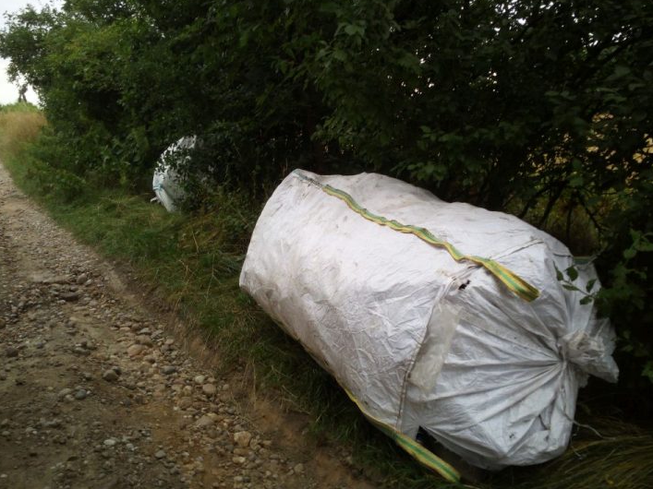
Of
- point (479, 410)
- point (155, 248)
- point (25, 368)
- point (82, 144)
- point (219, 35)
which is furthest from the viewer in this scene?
point (82, 144)

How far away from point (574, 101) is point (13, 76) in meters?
16.0

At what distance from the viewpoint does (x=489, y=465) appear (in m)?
1.89

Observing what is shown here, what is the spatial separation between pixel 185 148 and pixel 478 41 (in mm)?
3367

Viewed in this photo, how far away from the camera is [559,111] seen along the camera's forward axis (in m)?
2.36

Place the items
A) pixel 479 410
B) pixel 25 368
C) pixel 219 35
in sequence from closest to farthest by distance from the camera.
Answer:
pixel 479 410 < pixel 25 368 < pixel 219 35

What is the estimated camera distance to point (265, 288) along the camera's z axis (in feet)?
8.82

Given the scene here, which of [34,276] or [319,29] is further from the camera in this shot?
[34,276]

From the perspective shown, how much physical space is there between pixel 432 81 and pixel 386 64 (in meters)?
0.35

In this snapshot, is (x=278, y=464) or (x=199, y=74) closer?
(x=278, y=464)

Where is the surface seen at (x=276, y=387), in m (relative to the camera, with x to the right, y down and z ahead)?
(-0.29, 0.84, 2.78)

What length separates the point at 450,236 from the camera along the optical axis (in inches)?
80.5

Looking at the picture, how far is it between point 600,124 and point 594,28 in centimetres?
61

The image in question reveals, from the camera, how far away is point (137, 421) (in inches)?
102

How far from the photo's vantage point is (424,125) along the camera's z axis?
2.89m

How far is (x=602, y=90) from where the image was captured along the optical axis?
84.7 inches

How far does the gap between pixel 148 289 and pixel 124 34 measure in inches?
121

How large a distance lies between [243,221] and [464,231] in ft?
8.17

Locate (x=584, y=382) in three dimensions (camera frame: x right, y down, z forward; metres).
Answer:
(1.08, 0.58, 2.00)

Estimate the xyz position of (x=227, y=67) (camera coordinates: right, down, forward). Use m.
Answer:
(-0.88, -1.58, 4.20)

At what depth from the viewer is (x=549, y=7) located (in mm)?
2691

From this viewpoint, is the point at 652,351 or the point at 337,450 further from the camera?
the point at 337,450

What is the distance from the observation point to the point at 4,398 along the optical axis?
104 inches
